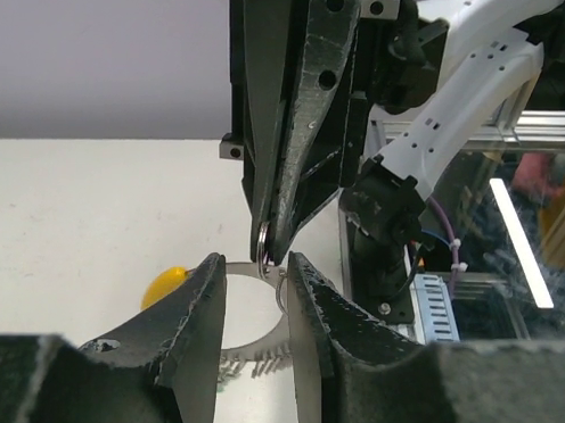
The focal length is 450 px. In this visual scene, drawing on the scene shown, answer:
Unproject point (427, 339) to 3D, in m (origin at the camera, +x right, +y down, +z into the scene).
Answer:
(0.165, 0.146, 0.516)

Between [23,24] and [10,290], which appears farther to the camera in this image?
[23,24]

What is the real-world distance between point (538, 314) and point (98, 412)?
1.968ft

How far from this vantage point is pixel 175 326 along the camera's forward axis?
0.084m

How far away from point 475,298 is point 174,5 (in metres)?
0.584

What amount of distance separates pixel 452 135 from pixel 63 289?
0.500 m

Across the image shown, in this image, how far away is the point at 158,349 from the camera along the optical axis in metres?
0.069

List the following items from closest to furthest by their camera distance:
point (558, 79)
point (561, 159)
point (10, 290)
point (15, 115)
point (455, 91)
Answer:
point (455, 91) → point (10, 290) → point (561, 159) → point (15, 115) → point (558, 79)

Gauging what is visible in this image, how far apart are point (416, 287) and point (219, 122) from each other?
1.478ft

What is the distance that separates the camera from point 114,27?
686 millimetres

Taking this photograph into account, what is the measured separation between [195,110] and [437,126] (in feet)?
1.504

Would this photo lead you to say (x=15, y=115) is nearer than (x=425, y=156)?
No

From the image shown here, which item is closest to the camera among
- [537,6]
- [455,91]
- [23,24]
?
[537,6]

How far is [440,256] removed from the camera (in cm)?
60.2

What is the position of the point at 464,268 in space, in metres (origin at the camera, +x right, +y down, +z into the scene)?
(0.229, 0.072, 0.575)

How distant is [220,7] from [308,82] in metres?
0.539

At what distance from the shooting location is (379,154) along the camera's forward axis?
1.626 feet

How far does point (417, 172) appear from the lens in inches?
18.72

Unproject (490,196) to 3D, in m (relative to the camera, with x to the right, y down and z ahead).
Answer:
(0.307, -0.023, 0.676)

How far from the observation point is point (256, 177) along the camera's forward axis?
0.185 m

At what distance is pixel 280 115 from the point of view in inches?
7.57

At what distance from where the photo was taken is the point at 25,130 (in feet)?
2.730

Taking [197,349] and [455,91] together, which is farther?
[455,91]
